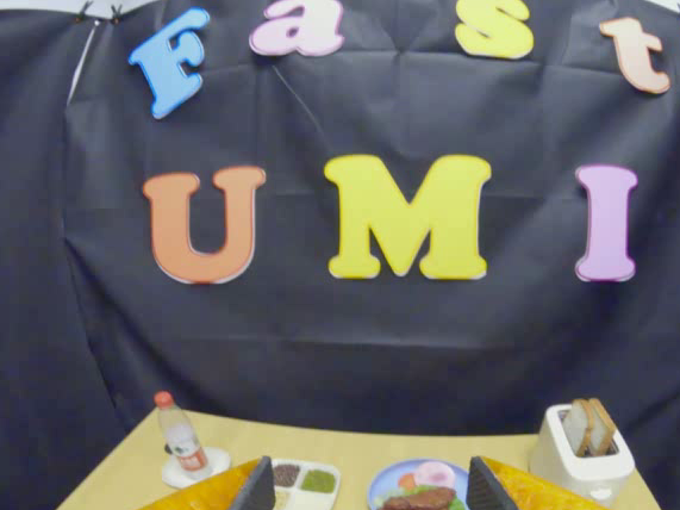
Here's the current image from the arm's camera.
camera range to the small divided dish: 57.0 cm
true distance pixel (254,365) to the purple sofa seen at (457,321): not found
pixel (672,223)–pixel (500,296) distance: 50.6 cm
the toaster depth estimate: 44.2 cm
